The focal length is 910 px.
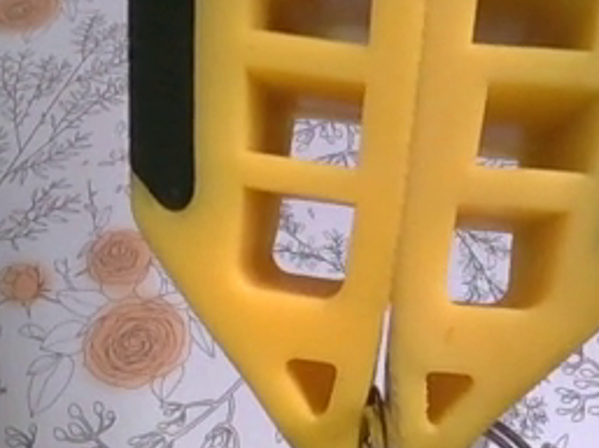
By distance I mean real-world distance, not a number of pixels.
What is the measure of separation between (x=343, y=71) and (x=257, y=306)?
0.025 m

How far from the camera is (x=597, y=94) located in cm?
8.0

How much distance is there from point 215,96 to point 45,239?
316 millimetres

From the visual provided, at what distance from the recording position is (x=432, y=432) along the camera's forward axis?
0.302 ft

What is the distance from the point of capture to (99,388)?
33.9 centimetres

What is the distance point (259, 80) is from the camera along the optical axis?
8.5 centimetres

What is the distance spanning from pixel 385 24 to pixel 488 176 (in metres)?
0.017

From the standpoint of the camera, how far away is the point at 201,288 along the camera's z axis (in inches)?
3.52

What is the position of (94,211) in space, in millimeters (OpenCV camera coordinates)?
(-86, -5, 392)

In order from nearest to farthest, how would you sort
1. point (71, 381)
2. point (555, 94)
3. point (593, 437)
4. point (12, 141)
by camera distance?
point (555, 94) → point (593, 437) → point (71, 381) → point (12, 141)

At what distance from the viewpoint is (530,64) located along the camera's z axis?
3.08 inches

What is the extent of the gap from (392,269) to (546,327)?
0.016m

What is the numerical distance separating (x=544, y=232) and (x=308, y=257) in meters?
0.283

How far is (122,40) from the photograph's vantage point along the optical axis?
1.507ft

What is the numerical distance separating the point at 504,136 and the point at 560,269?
0.054 feet

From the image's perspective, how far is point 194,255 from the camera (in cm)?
8.9

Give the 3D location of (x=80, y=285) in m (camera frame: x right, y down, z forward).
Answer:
(-0.086, 0.025, 0.369)

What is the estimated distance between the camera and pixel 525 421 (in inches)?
12.53

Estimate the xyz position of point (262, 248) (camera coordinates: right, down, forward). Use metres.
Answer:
(-0.004, 0.003, 0.097)

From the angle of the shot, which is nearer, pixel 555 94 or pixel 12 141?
pixel 555 94

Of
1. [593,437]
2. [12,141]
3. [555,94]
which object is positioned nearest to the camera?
[555,94]

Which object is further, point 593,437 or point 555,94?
point 593,437

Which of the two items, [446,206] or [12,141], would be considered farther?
[12,141]
